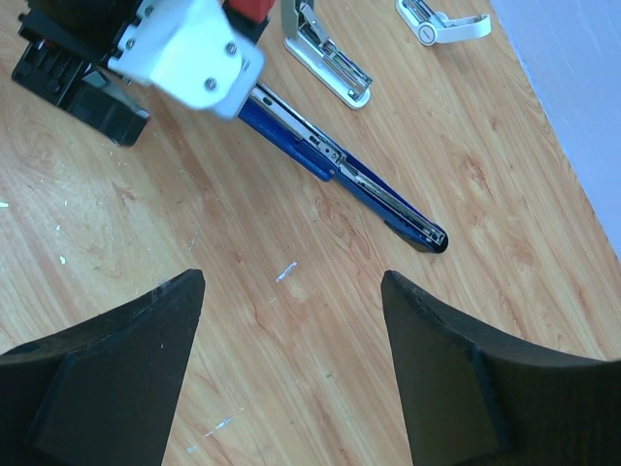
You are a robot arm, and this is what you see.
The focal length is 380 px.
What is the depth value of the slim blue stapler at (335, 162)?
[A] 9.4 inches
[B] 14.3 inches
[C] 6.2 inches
[B]
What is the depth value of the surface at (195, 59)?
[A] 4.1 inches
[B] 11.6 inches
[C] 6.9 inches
[C]
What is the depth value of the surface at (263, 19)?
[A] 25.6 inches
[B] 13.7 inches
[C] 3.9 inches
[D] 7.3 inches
[D]
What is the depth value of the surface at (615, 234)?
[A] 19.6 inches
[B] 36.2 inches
[A]
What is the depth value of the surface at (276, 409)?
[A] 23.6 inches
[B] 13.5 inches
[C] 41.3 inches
[B]
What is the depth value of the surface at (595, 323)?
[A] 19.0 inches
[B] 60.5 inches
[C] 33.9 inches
[A]
